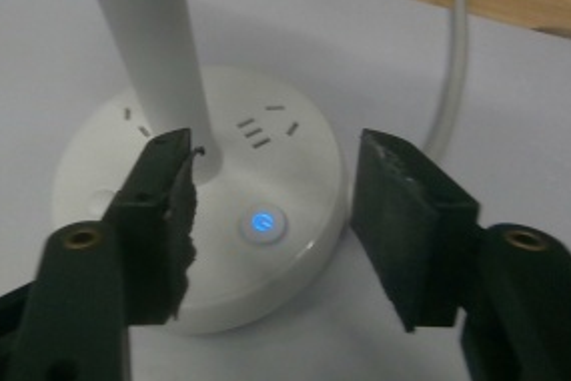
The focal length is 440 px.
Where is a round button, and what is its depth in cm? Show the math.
Pixel: (263, 223)
Edge pixels: (239, 224), (285, 224)
Apparent size = 285 − 239 = 46 px
Physical size ≈ 1.6 cm
Distance = focal length × physical size ÷ apparent size = 440 × 1.6 ÷ 46 = 15.3 cm
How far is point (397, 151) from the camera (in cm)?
8.7
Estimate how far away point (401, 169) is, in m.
0.080
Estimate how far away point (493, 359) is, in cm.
6.2
